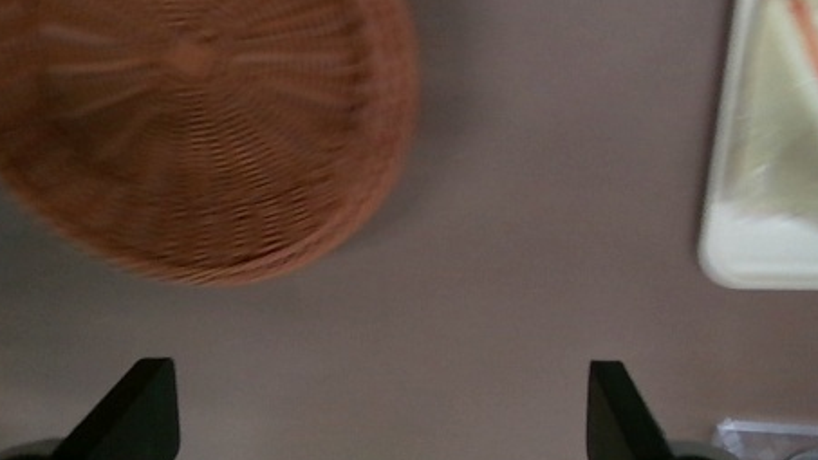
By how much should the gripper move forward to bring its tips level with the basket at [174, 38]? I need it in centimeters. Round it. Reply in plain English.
In the pointing direction, the distance still to close between the jaws and the basket at [174, 38] is 30 cm.
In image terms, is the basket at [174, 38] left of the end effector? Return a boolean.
true
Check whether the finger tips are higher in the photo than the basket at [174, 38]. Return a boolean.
False.
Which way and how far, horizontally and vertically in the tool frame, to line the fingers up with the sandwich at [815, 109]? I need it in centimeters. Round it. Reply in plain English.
To line the gripper up with the sandwich at [815, 109] in its own frame, it should move 25 cm to the right and 3 cm up.
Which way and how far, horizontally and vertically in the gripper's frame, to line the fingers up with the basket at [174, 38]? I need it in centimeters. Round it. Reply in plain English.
The sideways and vertical offset from the gripper's axis to the basket at [174, 38] is 16 cm to the left and 7 cm up.
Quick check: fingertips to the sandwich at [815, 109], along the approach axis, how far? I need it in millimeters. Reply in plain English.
In the gripper's forward direction, the gap from the tips to the sandwich at [815, 109] measures 292 mm.
